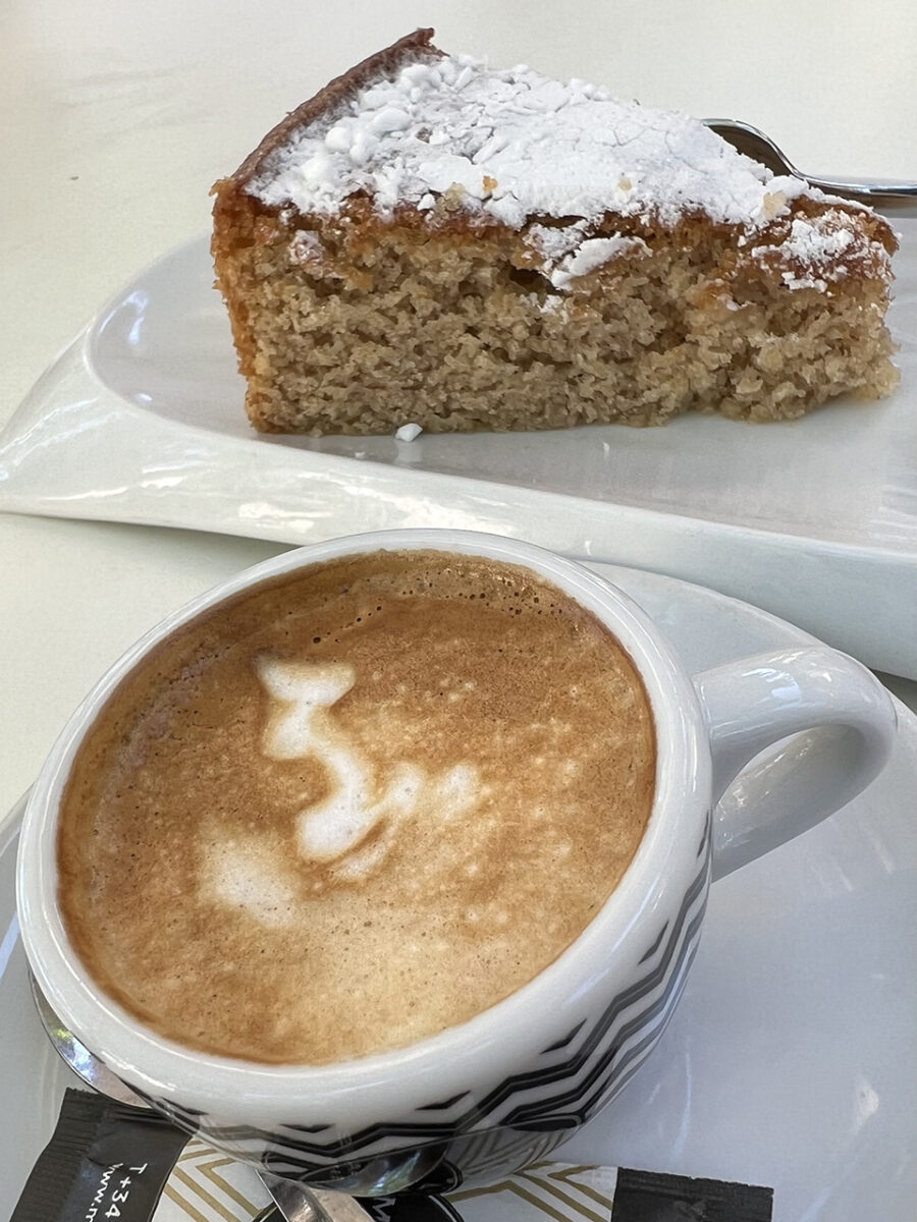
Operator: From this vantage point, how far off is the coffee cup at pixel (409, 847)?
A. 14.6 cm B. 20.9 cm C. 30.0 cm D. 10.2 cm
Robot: B
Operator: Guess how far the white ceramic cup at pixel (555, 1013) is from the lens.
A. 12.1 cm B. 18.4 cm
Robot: B
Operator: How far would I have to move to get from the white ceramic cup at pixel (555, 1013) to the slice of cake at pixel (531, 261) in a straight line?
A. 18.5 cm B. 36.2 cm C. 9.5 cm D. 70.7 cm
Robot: A
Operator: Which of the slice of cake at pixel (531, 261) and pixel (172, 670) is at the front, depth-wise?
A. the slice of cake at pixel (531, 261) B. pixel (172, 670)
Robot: B
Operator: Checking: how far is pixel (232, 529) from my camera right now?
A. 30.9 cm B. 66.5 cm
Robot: A
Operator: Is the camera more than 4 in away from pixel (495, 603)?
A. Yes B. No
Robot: A
